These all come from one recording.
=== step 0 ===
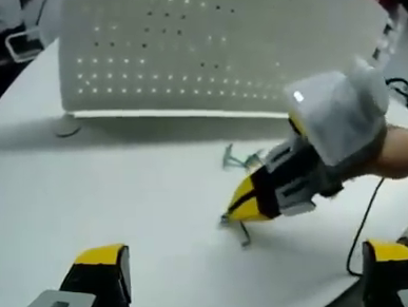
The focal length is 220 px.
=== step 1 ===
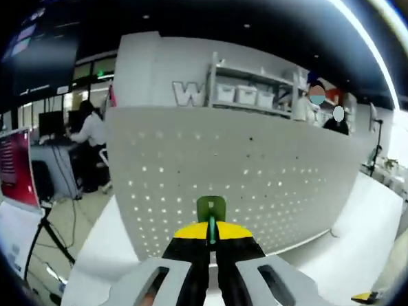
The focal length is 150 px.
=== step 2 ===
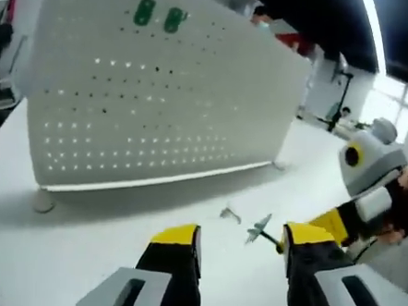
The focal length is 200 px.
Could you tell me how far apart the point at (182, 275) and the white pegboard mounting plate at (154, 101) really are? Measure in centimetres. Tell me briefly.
About 30.2 cm, straight-line.

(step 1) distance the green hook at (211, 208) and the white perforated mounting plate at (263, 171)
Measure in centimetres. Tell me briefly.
About 15.3 cm.

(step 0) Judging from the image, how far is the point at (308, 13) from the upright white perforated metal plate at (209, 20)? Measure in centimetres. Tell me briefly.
Roughly 20.1 cm.

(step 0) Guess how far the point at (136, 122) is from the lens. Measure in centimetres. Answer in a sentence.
The point at (136, 122) sits about 37.5 cm away.

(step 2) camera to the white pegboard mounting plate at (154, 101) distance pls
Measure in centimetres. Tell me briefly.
32.8 cm.

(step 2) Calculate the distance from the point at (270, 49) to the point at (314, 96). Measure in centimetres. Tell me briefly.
Roughly 479.6 cm in a straight line.

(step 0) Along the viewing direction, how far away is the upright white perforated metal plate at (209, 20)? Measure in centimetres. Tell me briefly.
About 31.1 cm from the camera.

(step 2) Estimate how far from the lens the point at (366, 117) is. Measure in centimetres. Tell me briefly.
Somewhere near 357.8 cm.

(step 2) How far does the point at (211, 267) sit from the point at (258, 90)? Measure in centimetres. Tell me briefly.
39.9 cm or so.

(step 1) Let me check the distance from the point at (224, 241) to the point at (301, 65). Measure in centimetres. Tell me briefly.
About 369.9 cm, straight-line.

